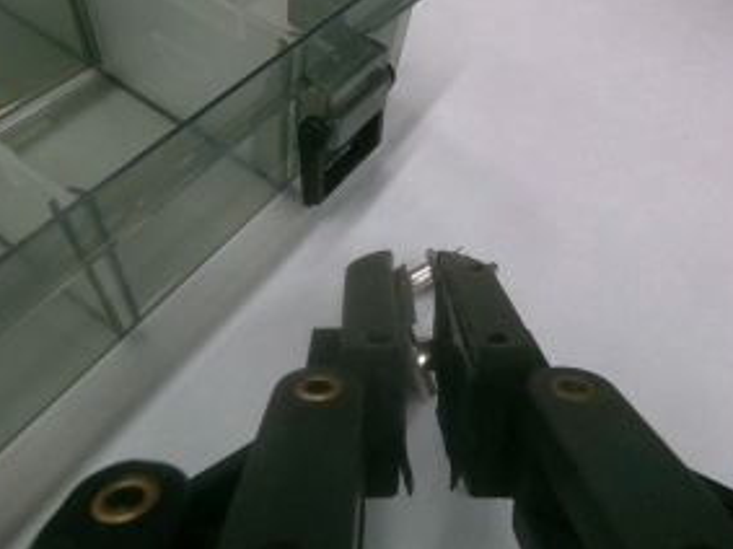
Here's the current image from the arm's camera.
In the actual world, point (151, 91) is how far from the black latch at pixel (338, 154), in metres? Answer in JSON. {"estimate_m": 0.052}
how far is point (208, 257) from point (249, 130) in real life
In metres, please. Answer in JSON. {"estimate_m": 0.031}
